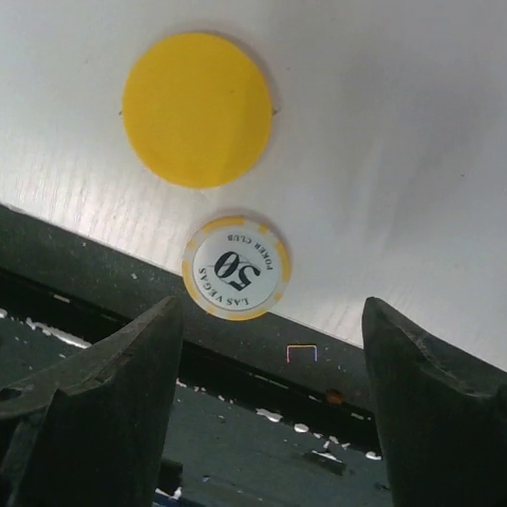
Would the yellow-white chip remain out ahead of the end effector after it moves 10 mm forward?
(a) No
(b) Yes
b
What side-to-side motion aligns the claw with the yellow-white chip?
Left 13 mm
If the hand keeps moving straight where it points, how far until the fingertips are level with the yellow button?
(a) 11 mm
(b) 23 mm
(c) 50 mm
c
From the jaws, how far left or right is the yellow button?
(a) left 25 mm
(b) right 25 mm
a
